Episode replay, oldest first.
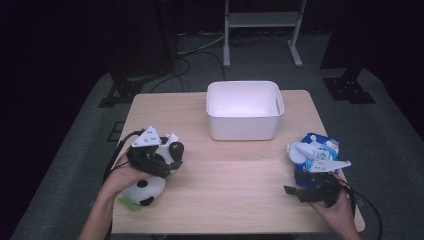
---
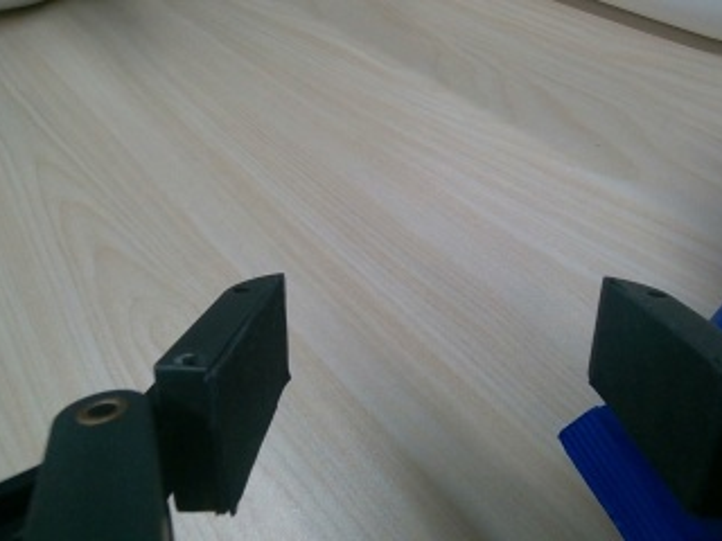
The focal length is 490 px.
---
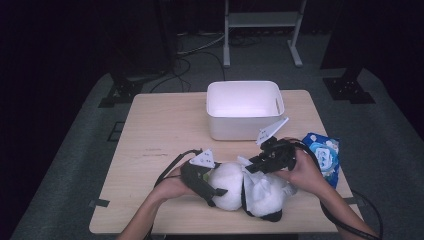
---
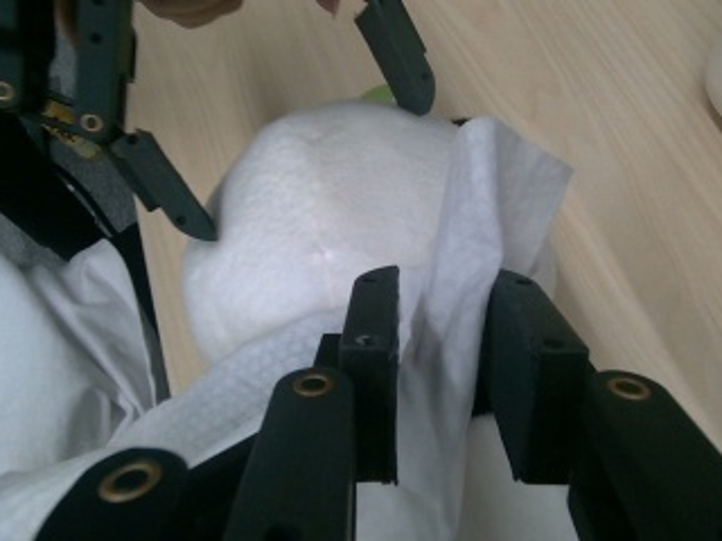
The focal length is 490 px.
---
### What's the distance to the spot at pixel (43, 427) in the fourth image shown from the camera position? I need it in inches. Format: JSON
{"value_in": 11.6}

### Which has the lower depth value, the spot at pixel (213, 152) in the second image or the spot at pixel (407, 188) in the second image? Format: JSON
{"value": "spot at pixel (407, 188) in the second image"}

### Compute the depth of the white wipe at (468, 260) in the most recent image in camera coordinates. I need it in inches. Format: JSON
{"value_in": 3.9}

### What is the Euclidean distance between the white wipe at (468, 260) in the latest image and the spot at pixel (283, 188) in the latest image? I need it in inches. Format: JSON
{"value_in": 3.1}

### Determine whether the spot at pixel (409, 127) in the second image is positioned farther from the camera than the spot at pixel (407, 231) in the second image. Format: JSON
{"value": true}

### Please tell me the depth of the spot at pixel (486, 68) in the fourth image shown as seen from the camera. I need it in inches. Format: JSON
{"value_in": 11.5}

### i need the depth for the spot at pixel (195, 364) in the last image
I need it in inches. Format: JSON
{"value_in": 10.3}

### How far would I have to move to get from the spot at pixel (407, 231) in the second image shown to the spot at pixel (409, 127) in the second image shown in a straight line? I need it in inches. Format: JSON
{"value_in": 2.3}

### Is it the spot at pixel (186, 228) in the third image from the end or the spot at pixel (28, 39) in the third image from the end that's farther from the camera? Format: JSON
{"value": "spot at pixel (28, 39) in the third image from the end"}

